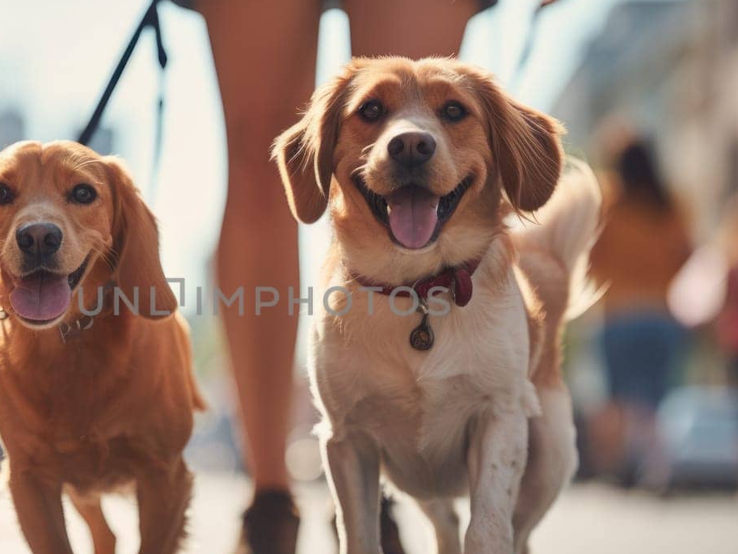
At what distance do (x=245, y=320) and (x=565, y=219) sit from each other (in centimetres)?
101

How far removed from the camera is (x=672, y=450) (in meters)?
24.2

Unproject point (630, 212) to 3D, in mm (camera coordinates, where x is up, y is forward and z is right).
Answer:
(396, 10843, 1598)

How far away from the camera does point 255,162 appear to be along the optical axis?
4927 mm

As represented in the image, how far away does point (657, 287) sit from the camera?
1080cm

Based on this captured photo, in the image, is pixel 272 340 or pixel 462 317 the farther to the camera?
pixel 272 340

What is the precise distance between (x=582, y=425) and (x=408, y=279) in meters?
14.0

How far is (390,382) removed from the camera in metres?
3.61

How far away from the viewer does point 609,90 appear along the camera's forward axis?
7107cm

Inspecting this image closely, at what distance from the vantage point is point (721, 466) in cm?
2511

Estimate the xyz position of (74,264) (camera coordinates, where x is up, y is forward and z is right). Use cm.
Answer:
(3, 363, -62)

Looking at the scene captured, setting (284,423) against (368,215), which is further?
(284,423)

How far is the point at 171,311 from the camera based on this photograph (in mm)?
3711

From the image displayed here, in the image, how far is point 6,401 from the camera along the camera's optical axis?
3.71 meters

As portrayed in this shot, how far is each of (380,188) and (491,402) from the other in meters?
0.50

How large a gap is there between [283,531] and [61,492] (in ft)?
3.74

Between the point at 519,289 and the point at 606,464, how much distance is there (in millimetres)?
10908

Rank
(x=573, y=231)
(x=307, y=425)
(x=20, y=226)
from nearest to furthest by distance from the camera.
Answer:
(x=20, y=226) < (x=573, y=231) < (x=307, y=425)

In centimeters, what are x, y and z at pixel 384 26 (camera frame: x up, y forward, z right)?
(67, 468, 4)

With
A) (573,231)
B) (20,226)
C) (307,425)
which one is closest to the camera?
(20,226)

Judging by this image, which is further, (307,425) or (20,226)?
(307,425)

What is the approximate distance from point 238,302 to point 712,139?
136 ft

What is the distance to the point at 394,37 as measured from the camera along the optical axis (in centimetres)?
467
